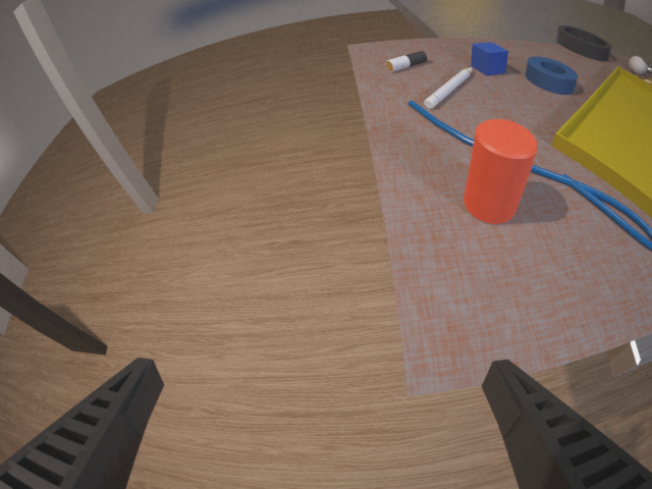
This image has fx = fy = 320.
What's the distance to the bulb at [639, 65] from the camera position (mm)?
Approx. 264 millimeters

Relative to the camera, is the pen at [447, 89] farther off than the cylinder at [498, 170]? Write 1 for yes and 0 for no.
1

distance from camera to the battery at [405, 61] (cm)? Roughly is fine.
Approx. 31 centimeters

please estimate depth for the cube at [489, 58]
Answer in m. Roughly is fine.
Approx. 0.27 meters

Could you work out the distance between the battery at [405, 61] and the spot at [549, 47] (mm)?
Approx. 267 millimeters

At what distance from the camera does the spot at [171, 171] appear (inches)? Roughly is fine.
Approx. 76 inches

